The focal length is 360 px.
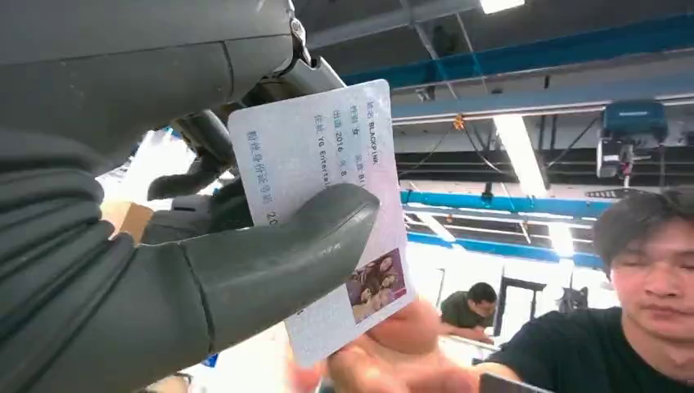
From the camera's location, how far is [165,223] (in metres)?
0.724

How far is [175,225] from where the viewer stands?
2.283 ft
